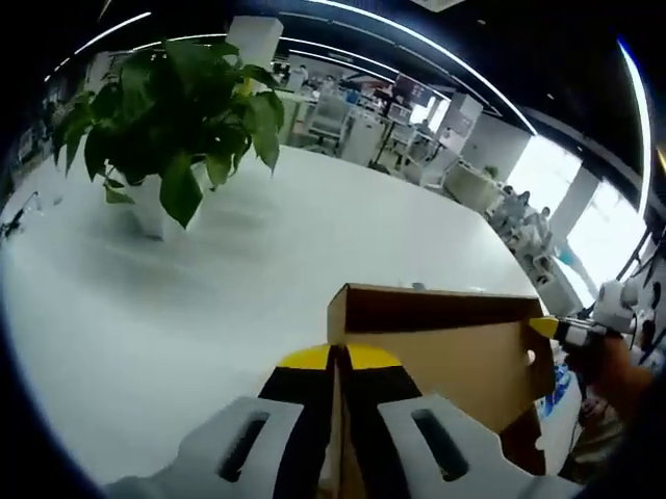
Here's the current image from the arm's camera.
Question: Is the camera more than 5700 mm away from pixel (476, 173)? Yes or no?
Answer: No.

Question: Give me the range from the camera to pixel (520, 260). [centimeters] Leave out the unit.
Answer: 274.0

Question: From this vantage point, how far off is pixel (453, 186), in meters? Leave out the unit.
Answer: 3.875

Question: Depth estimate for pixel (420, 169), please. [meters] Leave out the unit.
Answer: 2.224

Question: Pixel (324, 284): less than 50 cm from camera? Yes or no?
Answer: Yes.

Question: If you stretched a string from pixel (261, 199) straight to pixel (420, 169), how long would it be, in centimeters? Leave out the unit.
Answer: 220.7

